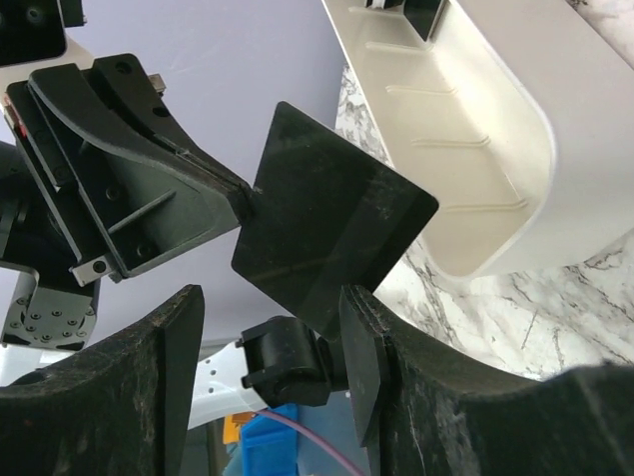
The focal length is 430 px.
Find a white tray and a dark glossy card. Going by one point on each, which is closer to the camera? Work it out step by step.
White tray: at (528, 130), depth ≈ 26.8 cm
Dark glossy card: at (334, 225), depth ≈ 14.5 cm
Depths: 14.5 < 26.8
Closer to the camera: dark glossy card
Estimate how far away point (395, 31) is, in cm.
37.1
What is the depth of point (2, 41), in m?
0.204
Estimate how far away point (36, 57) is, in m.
0.217
